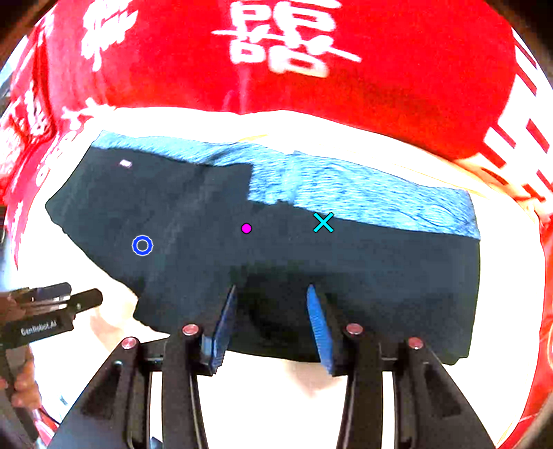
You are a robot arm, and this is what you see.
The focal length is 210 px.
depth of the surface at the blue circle The estimated depth of the surface at the blue circle from the camera is 7.8 in.
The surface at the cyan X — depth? The surface at the cyan X is at a depth of 6.5 in.
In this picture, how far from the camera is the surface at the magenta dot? Relative to the camera, the surface at the magenta dot sits at a depth of 7.4 in.
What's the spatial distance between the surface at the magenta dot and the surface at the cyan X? The distance of the surface at the magenta dot from the surface at the cyan X is about 2.7 in.
